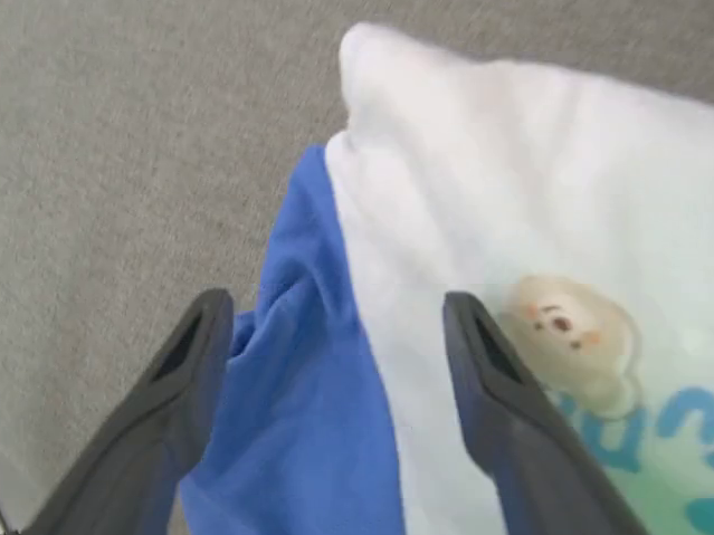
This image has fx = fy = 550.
Point (7,422) appears at a camera distance of 243 millimeters.
From the viewpoint of this photo, point (119,29) is 241 millimeters away.
The distance from the camera to point (348,443) is 148 millimeters.
The nearer to the camera, of point (702,21) and point (177,256), is point (702,21).
The distance from the camera to point (496,31) is 174 millimeters.
From the lens, point (301,493) is about 153 millimeters away.
